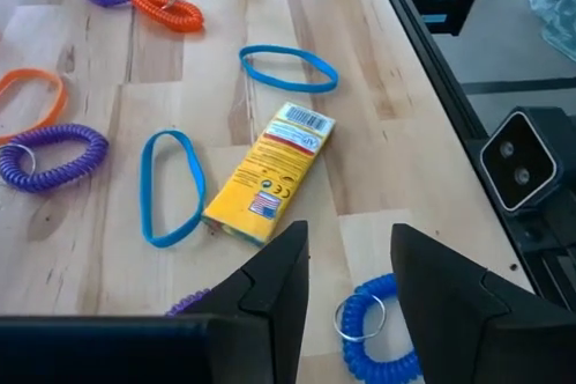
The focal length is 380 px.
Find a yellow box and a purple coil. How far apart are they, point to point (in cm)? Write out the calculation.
Yellow box: at (272, 176), depth: about 20.6 cm
Purple coil: at (53, 154), depth: about 21.9 cm
Gap in the image plane: about 13.2 cm
Depth gap = 21.9 - 20.6 = 1.3 cm
Total distance = sqrt(gap in the image plane^2 + depth gap^2) = sqrt(13.2^2 + 1.3^2) = 13.3 cm
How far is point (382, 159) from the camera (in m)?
0.237
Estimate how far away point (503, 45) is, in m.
1.833
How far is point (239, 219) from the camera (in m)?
0.190
